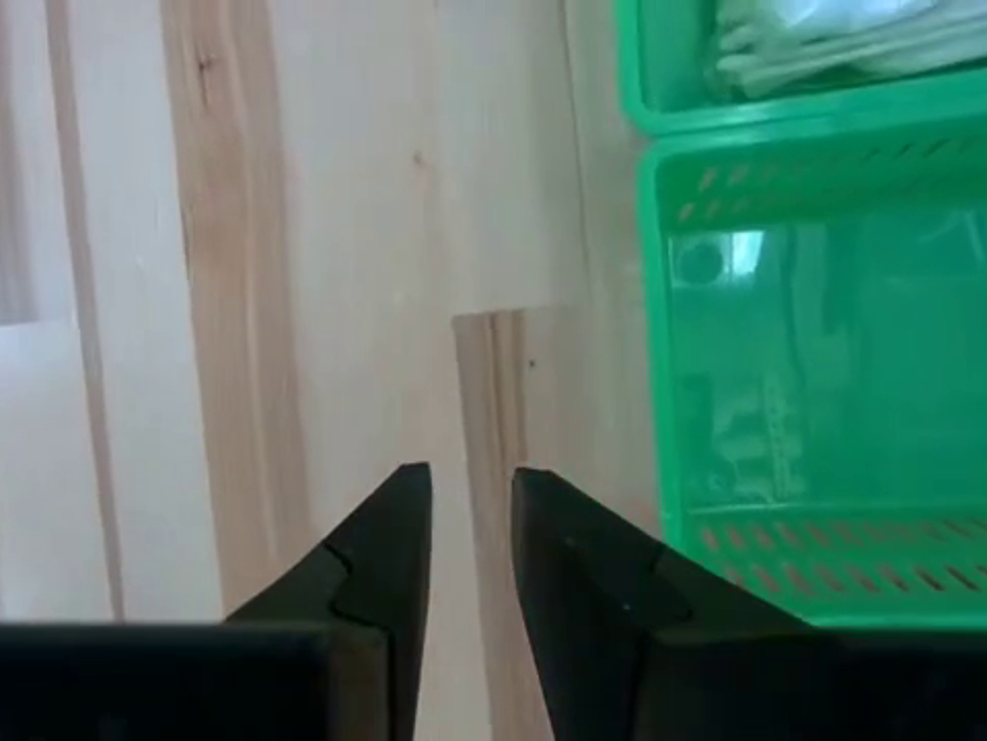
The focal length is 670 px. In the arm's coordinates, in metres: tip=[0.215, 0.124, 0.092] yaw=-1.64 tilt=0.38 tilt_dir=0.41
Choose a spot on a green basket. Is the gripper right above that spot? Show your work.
Green basket: pixel (856, 233)
Going straight down, the gripper lands at: (500, 423)
Offset right in the image ≈ 0.101 m
Offset up in the image ≈ 0.057 m
Image right, in the arm's axes = (cos(yaw), sin(yaw)) = (cos(-1.64), sin(-1.64)) = (-0.069, -0.998)
Image up, in the arm's axes = (-sin(yaw), cos(yaw)) = (0.998, -0.069)
Move = offset right × image right + offset up × image up = 0.101 × (-0.069, -0.998) + 0.057 × (0.998, -0.069) = (0.050, -0.105) m
Target = tip + move = (0.215, 0.124) + (0.050, -0.105) = (0.265, 0.019) m
Distance to move = √(0.050² + (-0.105)²) = 0.116 m
Lined up (within 0.02 m)? 0.116 ≥ 0.02, so no
